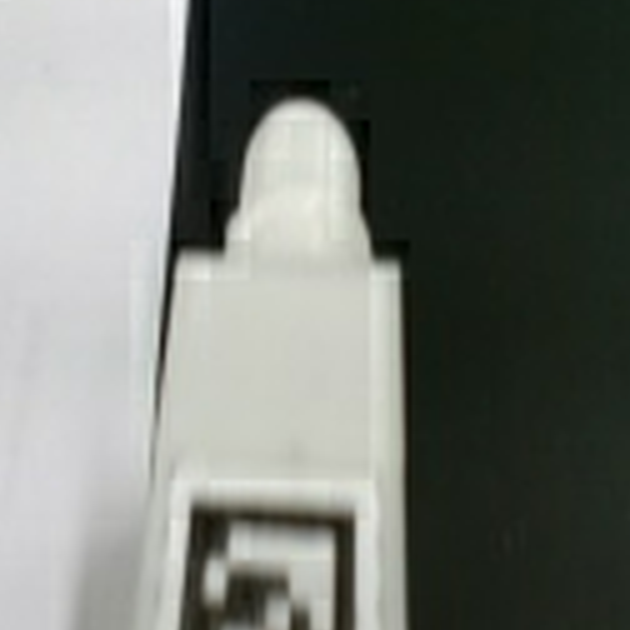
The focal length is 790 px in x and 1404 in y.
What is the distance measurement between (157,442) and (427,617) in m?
0.048

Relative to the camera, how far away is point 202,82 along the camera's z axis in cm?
17.3

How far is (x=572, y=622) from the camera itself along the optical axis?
0.397 ft

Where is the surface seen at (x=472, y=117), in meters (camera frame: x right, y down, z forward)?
(0.033, -0.023, 0.168)

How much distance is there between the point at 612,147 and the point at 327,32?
62 mm

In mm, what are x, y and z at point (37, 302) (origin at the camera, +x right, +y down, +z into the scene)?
(-52, -1, 147)

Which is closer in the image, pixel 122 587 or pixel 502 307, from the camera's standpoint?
pixel 122 587

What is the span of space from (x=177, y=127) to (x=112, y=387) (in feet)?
0.136

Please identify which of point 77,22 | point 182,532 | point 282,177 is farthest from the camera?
point 77,22

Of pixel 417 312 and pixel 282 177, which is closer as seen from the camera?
pixel 282 177

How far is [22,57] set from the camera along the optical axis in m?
0.176

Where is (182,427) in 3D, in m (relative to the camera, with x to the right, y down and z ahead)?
(-0.016, 0.008, 0.097)

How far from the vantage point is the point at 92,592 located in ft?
0.401

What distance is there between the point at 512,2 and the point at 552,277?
50 mm

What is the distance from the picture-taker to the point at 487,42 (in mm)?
179

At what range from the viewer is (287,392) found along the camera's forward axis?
0.325 feet

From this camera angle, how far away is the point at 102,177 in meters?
0.160

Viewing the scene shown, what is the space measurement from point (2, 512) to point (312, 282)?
0.194 ft

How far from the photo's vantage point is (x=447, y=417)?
0.448 feet

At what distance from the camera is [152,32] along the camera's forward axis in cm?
18.0

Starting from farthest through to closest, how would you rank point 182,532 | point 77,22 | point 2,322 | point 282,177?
1. point 77,22
2. point 2,322
3. point 282,177
4. point 182,532

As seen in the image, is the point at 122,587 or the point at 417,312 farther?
the point at 417,312
